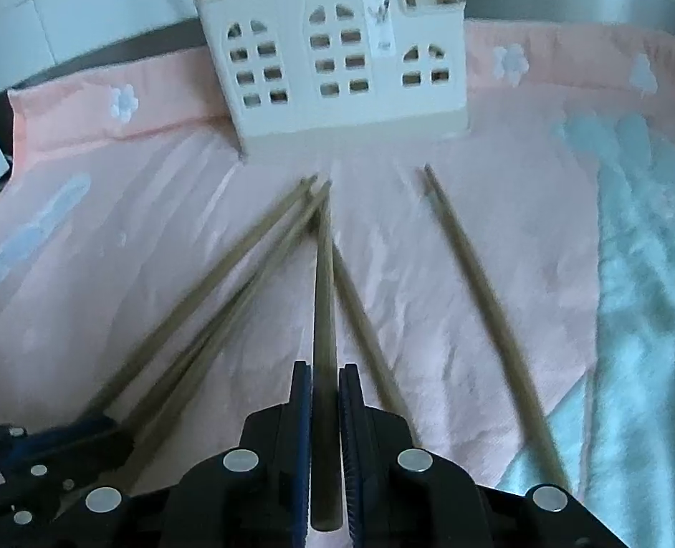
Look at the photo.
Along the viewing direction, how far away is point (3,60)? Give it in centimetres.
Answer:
44.4 centimetres
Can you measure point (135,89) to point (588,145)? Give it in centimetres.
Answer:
46.1 centimetres
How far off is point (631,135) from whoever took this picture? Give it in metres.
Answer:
0.307 metres
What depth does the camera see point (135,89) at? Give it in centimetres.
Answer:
43.1 centimetres
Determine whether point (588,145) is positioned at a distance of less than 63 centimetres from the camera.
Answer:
yes
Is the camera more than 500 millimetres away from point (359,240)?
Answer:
no
